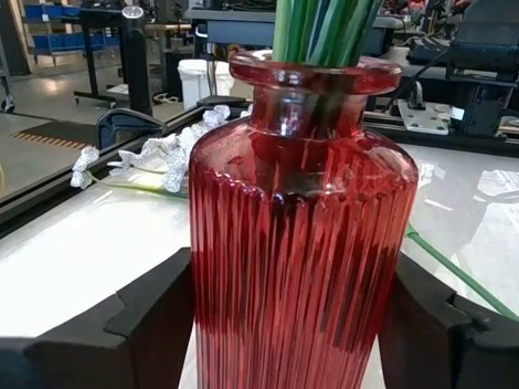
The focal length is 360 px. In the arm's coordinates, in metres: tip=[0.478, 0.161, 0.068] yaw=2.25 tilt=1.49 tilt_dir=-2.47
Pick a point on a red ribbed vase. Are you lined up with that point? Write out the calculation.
Red ribbed vase: pixel (299, 242)
Going straight down, the gripper lands: below the image
Gap right in the image ≈ 0.000 m
Gap up in the image ≈ -0.032 m (as if seen from straight overhead; perspective puts the point's pixel above the landing spot)
Image right, in the arm's axes = (cos(yaw), sin(yaw)) = (cos(2.25), sin(2.25)) = (-0.628, 0.778)
Image up, in the arm's axes = (-sin(yaw), cos(yaw)) = (-0.778, -0.628)
Move = gap right × image right + gap up × image up = 0.000 × (-0.628, 0.778) + (-0.032) × (-0.778, -0.628) = (0.025, 0.020) m
New position = tip + move = (0.478, 0.161) + (0.025, 0.020) = (0.503, 0.181) m
Length of the move = √(0.025² + 0.020²) = 0.032 m
Lined up (within 0.02 m)? 0.032 ≥ 0.02, so no
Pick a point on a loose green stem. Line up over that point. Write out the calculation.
Loose green stem: pixel (461, 275)
Going straight down, the gripper lands: below the image
Gap right in the image ≈ 0.125 m
Gap up in the image ≈ 0.085 m
Image right, in the arm's axes = (cos(yaw), sin(yaw)) = (cos(2.25), sin(2.25)) = (-0.628, 0.778)
Image up, in the arm's axes = (-sin(yaw), cos(yaw)) = (-0.778, -0.628)
Move = gap right × image right + gap up × image up = 0.125 × (-0.628, 0.778) + 0.085 × (-0.778, -0.628) = (-0.145, 0.044) m
New position = tip + move = (0.478, 0.161) + (-0.145, 0.044) = (0.333, 0.205) m
Length of the move = √((-0.145)² + 0.044²) = 0.152 m
Lined up already (within 0.02 m)? 0.152 ≥ 0.02, so no
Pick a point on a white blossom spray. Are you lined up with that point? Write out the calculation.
White blossom spray: pixel (175, 170)
Going straight down, the gripper lands: below the image
Gap right in the image ≈ -0.065 m
Gap up in the image ≈ 0.187 m
Image right, in the arm's axes = (cos(yaw), sin(yaw)) = (cos(2.25), sin(2.25)) = (-0.628, 0.778)
Image up, in the arm's axes = (-sin(yaw), cos(yaw)) = (-0.778, -0.628)
Move = gap right × image right + gap up × image up = -0.065 × (-0.628, 0.778) + 0.187 × (-0.778, -0.628) = (-0.105, -0.168) m
New position = tip + move = (0.478, 0.161) + (-0.105, -0.168) = (0.373, -0.007) m
Length of the move = √((-0.105)² + (-0.168)²) = 0.198 m
Lined up (within 0.02 m)? 0.198 ≥ 0.02, so no
